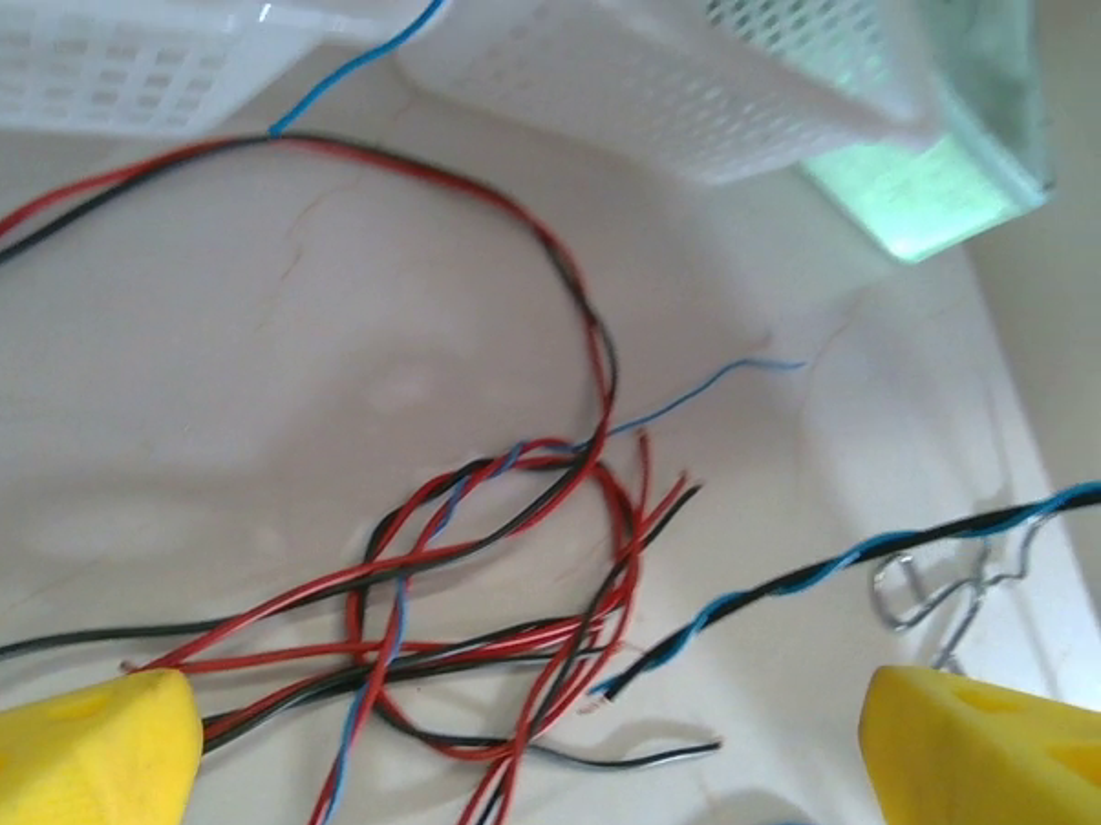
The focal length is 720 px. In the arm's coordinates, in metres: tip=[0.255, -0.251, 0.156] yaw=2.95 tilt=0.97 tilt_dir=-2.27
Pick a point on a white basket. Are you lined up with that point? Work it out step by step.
White basket: pixel (721, 90)
Spot straight below the gripper: (247, 705)
Gap right in the image ≈ 0.122 m
Gap up in the image ≈ 0.213 m
Image right, in the arm's axes = (cos(yaw), sin(yaw)) = (cos(2.95), sin(2.95)) = (-0.982, 0.190)
Image up, in the arm's axes = (-sin(yaw), cos(yaw)) = (-0.190, -0.982)
Move = gap right * image right + gap up * image up = 0.122 * (-0.982, 0.190) + 0.213 * (-0.190, -0.982) = (-0.160, -0.186) m
Target = tip + move = (0.255, -0.251) + (-0.160, -0.186) = (0.095, -0.437) m
Length of the move = sqrt((-0.160)^2 + (-0.186)^2) = 0.245 m
Lined up (within 0.02 m)? 0.245 >= 0.02, so no
